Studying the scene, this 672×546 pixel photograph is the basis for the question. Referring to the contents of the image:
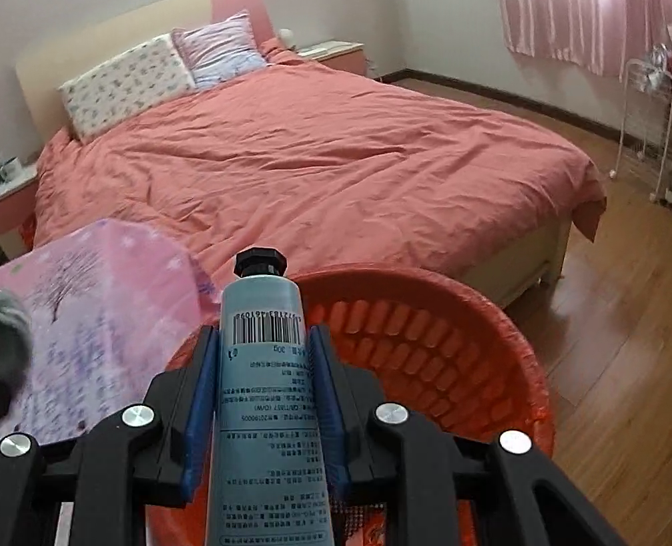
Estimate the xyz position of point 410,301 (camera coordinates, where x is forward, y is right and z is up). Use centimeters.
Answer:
(34.1, 6.3, -2.4)

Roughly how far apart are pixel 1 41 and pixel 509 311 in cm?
265.7

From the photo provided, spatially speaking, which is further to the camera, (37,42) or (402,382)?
(37,42)

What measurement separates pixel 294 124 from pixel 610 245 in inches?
49.26

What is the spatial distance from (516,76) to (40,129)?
9.240ft

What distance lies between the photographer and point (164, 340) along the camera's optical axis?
1.385 feet

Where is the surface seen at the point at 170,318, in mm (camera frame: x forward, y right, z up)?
(486, -205, -59)

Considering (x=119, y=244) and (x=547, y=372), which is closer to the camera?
(x=119, y=244)

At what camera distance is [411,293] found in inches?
13.19

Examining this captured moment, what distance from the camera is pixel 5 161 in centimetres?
171.5

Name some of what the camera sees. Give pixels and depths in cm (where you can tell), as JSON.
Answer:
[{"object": "wire rack", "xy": [668, 135]}, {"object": "coral duvet", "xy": [321, 162], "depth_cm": 106.9}, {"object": "light blue tube", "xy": [271, 456], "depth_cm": 9.4}]

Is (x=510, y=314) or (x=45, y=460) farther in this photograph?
(x=510, y=314)

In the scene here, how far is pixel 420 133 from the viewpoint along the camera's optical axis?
1099mm

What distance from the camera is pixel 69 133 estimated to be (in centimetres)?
172.6

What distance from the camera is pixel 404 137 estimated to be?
1090mm

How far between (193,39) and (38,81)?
2.931 ft

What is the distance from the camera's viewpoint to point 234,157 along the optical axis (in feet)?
3.954

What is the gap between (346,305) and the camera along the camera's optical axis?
1.197 feet
